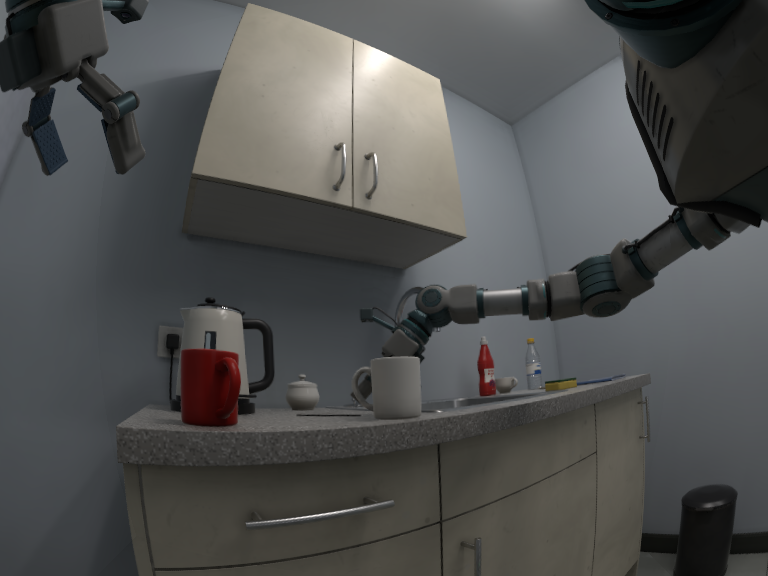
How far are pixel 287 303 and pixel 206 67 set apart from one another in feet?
3.193

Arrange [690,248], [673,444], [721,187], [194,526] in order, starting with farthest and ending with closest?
1. [673,444]
2. [690,248]
3. [194,526]
4. [721,187]

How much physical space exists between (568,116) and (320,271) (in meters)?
1.765

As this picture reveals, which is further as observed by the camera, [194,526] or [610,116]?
[610,116]

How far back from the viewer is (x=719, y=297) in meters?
1.097

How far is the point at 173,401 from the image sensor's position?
1.976ft

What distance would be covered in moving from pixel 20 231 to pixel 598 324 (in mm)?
2340

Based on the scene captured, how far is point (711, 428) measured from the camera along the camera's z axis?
40.67 inches

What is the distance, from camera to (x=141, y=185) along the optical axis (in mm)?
907

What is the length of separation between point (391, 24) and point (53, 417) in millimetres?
2031

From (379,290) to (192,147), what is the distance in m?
0.812

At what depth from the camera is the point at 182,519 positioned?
326 mm

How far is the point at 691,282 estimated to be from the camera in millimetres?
1220

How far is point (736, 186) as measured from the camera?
0.166 m

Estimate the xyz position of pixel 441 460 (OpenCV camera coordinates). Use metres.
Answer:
(0.093, 0.280, 0.545)

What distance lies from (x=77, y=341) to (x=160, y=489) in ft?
2.216

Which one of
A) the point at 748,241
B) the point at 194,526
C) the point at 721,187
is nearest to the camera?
the point at 721,187

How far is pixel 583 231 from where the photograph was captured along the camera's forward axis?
1746 mm

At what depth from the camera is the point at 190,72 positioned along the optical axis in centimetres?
107.2

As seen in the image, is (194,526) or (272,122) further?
(272,122)

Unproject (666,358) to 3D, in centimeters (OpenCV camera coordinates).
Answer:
(127.2, 31.7, 128.7)

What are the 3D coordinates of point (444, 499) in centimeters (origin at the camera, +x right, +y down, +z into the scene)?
(9.9, 34.7, 52.8)

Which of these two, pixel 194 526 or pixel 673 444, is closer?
pixel 194 526
